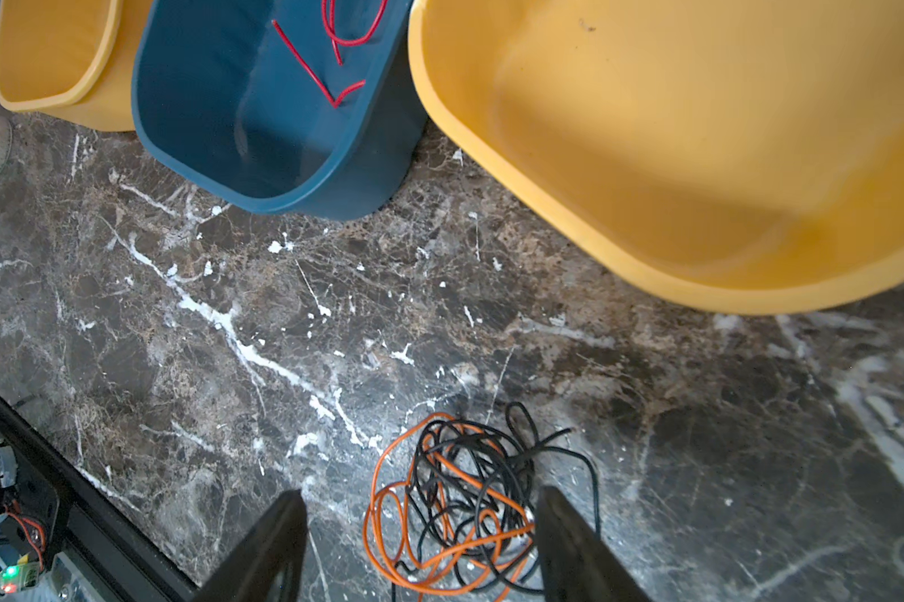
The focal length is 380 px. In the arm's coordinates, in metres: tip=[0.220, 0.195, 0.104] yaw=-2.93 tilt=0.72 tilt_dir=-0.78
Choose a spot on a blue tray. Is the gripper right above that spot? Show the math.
Blue tray: at (236, 121)
Where the gripper would land: (500, 428)
Gap right in the picture ≈ -0.167 m
Gap up in the picture ≈ 0.174 m
Picture right, in the arm's axes = (cos(yaw), sin(yaw)) = (cos(-2.93), sin(-2.93)) = (-0.978, -0.210)
Picture up, in the arm's axes = (-sin(yaw), cos(yaw)) = (0.210, -0.978)
Move = gap right × picture right + gap up × picture up = -0.167 × (-0.978, -0.210) + 0.174 × (0.210, -0.978) = (0.200, -0.135) m
Goal = tip + move = (0.220, 0.195) + (0.200, -0.135) = (0.420, 0.060) m
Length of the move = √(0.200² + (-0.135)²) = 0.241 m
Lined up (within 0.02 m)? 0.241 ≥ 0.02, so no
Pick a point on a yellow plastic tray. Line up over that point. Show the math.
Yellow plastic tray: at (717, 109)
Where the gripper would land: (500, 428)
Gap right in the picture ≈ 0.090 m
Gap up in the picture ≈ 0.123 m
Picture right, in the arm's axes = (cos(yaw), sin(yaw)) = (cos(-2.93), sin(-2.93)) = (-0.978, -0.210)
Picture up, in the arm's axes = (-sin(yaw), cos(yaw)) = (0.210, -0.978)
Move = gap right × picture right + gap up × picture up = 0.090 × (-0.978, -0.210) + 0.123 × (0.210, -0.978) = (-0.062, -0.139) m
Goal = tip + move = (0.220, 0.195) + (-0.062, -0.139) = (0.158, 0.056) m
Length of the move = √((-0.062)² + (-0.139)²) = 0.152 m
Lined up before moving (within 0.02 m)? 0.152 ≥ 0.02, so no
